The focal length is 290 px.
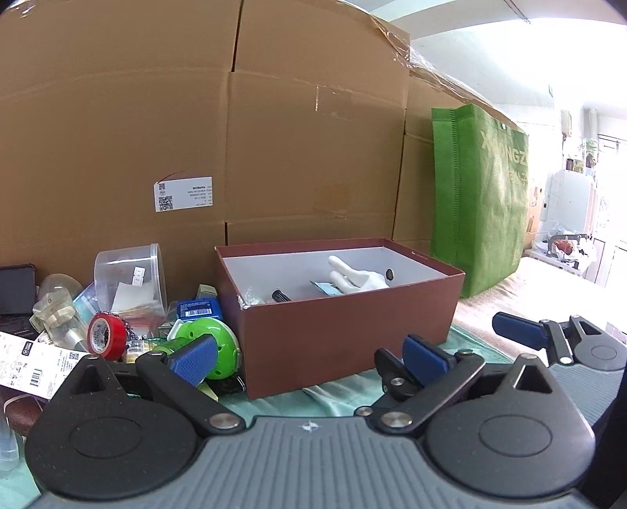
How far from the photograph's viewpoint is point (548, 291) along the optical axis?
57.2 cm

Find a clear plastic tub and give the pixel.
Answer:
(129,278)

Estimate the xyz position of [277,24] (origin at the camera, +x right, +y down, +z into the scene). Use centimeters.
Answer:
(-4.5, -35.4, 31.8)

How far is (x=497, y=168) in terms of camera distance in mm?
460

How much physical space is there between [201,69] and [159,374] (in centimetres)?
38.1

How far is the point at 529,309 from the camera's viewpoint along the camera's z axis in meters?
0.468

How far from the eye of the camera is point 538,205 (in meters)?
0.991

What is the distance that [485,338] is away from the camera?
14.82 inches

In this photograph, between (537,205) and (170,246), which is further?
(537,205)

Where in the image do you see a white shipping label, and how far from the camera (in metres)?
[183,194], 0.360 metres

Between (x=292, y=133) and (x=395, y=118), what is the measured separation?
221 millimetres

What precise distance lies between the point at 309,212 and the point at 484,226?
32.0 centimetres

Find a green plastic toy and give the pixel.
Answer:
(220,345)

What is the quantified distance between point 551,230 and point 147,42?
1.702 meters

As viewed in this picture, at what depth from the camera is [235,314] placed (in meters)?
0.262

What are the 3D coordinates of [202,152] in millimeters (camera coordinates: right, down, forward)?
(-142, -151, 351)

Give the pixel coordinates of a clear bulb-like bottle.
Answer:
[57, 309]

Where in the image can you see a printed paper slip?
[35, 362]

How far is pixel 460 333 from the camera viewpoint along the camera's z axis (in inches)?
15.27

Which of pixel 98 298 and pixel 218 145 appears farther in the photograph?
pixel 218 145

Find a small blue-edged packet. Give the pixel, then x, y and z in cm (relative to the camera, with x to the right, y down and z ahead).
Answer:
(325, 288), at (2.6, 3.4, 43.4)

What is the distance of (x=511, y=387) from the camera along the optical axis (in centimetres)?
6.5

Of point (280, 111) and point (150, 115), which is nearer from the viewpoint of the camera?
point (150, 115)
